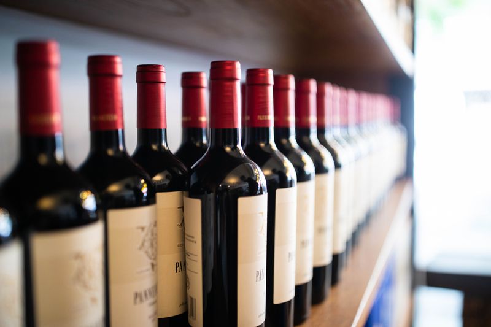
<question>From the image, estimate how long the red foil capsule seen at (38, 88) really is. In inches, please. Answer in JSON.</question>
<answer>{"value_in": 2.9}</answer>
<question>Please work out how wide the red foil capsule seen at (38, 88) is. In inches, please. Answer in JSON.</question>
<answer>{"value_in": 1.2}</answer>
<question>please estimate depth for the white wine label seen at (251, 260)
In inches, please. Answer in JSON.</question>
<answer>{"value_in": 25.5}</answer>
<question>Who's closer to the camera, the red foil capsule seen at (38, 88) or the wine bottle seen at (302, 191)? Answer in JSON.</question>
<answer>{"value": "red foil capsule"}</answer>
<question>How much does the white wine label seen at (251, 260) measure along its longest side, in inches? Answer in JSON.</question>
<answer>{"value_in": 5.1}</answer>
